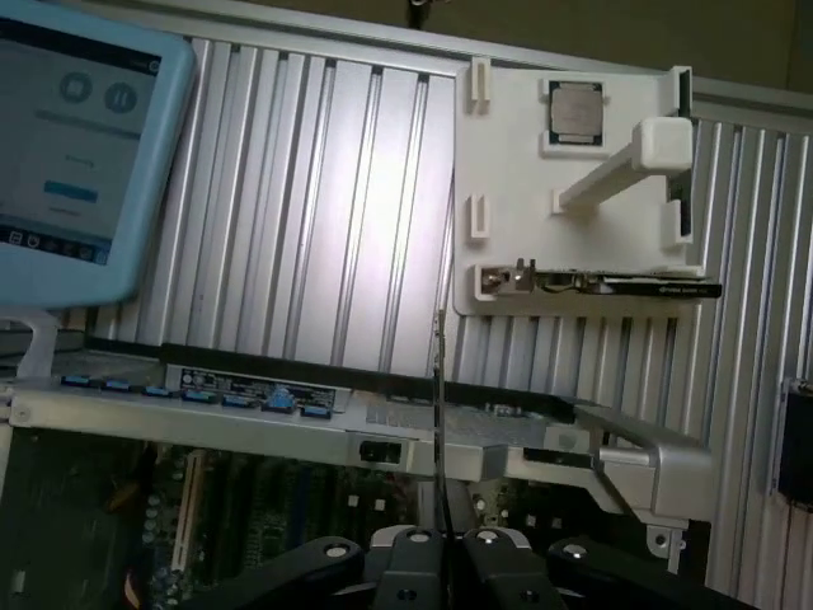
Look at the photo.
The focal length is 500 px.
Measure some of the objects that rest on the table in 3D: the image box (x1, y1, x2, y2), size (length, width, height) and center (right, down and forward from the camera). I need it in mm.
1. white plastic holder: [551, 117, 694, 214], [32, 30, 151], [139, -83, 351] mm

